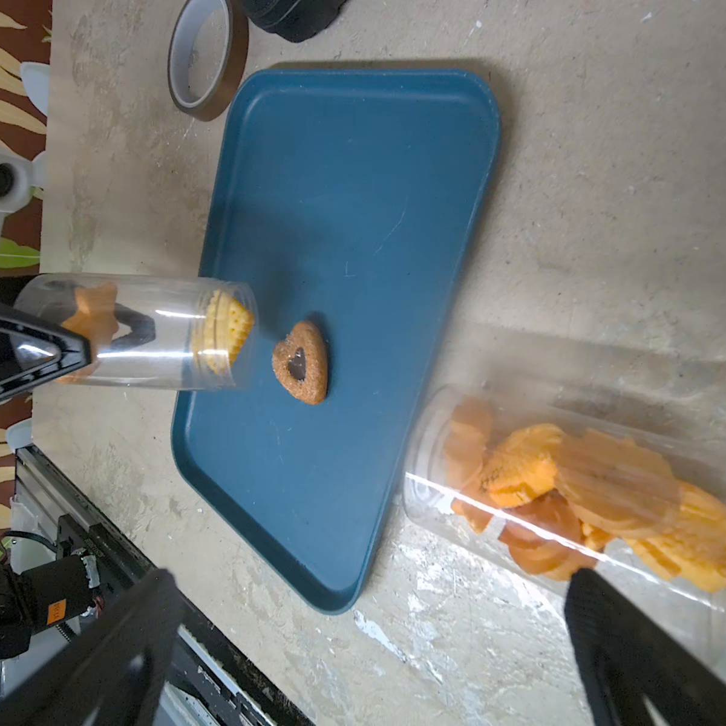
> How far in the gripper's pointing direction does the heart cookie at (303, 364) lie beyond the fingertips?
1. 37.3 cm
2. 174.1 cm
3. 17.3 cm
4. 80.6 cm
3
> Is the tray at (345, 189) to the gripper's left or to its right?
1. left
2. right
1
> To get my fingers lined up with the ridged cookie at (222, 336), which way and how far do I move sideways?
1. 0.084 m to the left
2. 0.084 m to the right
1
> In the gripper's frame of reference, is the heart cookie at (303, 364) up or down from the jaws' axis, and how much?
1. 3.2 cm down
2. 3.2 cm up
1
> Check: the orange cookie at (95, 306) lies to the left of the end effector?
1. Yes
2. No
1
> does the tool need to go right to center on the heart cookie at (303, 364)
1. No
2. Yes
1
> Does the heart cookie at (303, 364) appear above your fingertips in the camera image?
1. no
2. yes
2
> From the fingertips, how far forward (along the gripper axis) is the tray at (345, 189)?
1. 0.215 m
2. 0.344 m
1
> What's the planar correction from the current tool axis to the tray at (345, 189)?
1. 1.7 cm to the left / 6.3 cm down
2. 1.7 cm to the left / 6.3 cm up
2
